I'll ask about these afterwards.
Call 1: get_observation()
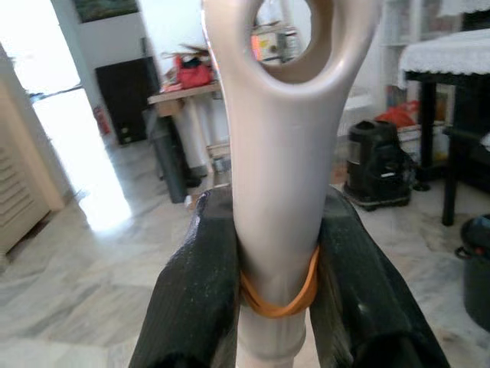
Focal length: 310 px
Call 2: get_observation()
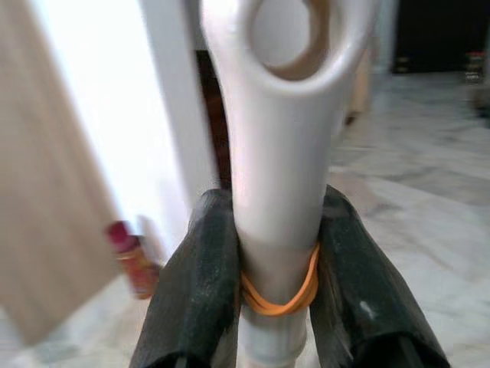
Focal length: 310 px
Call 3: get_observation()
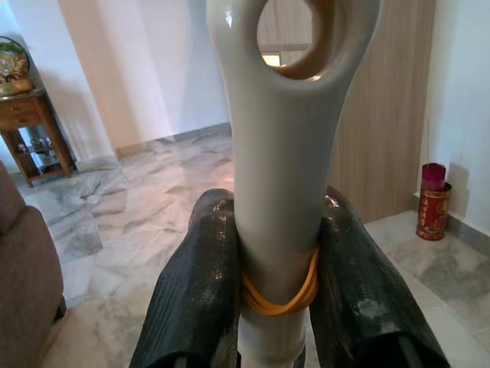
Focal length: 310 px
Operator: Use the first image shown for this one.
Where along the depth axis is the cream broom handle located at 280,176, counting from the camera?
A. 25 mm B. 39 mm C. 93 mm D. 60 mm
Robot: D.
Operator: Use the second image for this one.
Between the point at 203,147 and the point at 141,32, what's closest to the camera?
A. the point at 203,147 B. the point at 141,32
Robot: B.
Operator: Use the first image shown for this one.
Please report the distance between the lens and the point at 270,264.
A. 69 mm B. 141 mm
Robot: A.
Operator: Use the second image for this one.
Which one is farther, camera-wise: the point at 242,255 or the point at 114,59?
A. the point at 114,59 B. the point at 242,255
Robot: A.
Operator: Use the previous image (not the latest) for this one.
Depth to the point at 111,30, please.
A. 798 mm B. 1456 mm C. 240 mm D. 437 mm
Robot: A.
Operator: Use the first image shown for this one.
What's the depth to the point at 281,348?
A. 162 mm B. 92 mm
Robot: B.
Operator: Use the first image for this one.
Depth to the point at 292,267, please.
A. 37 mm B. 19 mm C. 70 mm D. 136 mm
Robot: C.
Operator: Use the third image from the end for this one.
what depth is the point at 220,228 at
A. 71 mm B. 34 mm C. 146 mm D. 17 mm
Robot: A.
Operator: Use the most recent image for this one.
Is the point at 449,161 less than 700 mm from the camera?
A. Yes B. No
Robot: B.
